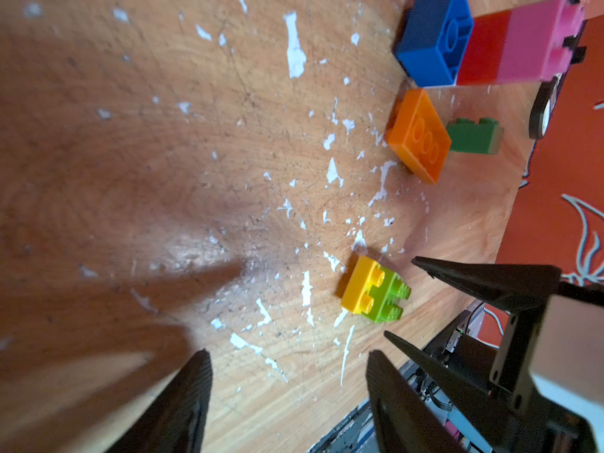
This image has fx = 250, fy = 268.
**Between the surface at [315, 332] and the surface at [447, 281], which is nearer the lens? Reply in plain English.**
It's the surface at [315, 332].

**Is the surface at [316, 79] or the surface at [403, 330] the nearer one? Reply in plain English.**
The surface at [316, 79], I think.

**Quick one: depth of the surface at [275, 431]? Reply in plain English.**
It's roughly 154 millimetres from the lens.

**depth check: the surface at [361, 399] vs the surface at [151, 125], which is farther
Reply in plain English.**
The surface at [361, 399] is more distant.

